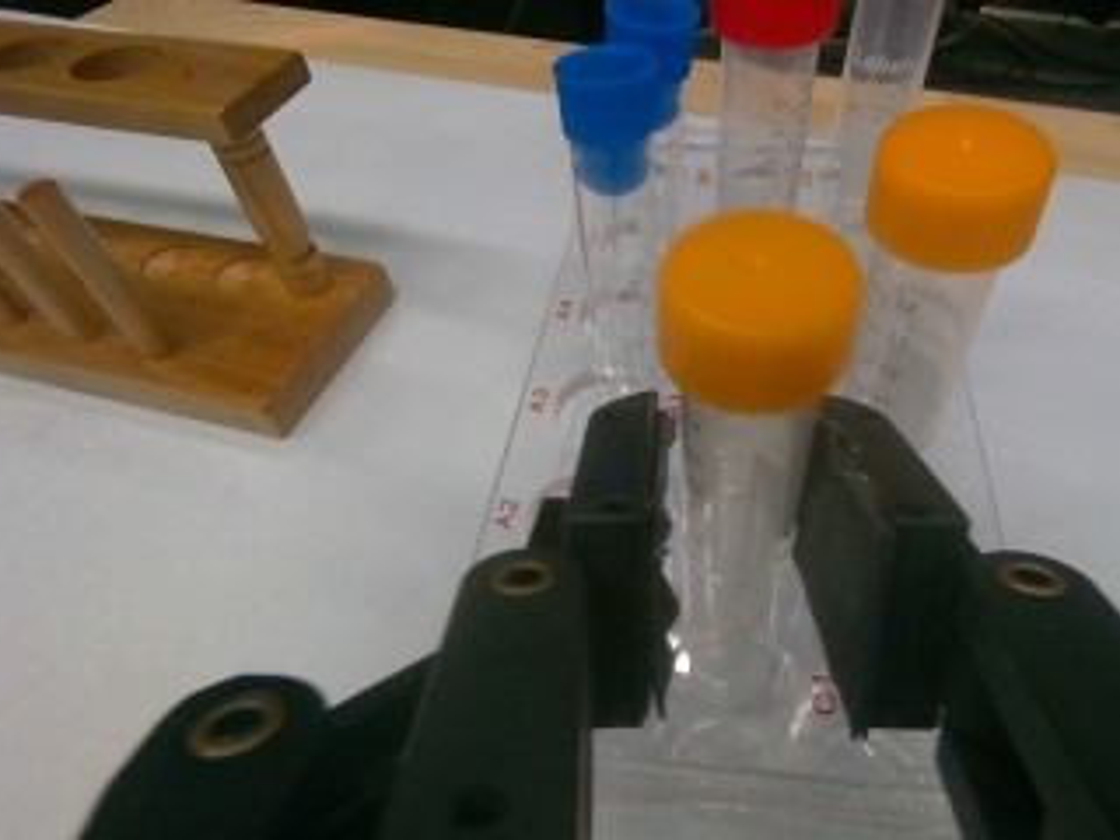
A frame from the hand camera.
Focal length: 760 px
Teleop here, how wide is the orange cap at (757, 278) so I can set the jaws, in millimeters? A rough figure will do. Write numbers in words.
Seventeen millimetres.

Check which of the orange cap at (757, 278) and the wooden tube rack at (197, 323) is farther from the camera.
The wooden tube rack.

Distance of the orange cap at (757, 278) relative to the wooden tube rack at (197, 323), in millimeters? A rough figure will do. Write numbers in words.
Two hundred thirty-two millimetres.

